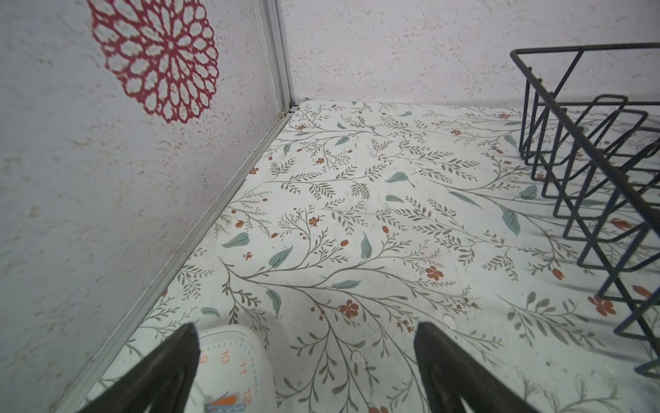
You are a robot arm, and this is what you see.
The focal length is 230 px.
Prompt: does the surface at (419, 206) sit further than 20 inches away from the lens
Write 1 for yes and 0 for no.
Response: 0

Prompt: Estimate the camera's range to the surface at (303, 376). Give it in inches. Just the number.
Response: 7.2

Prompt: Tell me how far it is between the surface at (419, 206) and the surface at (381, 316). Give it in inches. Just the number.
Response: 5.2

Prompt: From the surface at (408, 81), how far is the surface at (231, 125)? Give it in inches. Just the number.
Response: 13.2

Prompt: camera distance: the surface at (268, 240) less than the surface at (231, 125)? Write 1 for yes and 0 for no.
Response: 1

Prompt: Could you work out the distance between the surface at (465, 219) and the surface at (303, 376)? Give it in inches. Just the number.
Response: 8.6

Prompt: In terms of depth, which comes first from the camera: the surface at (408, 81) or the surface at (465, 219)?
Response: surface at (465, 219)

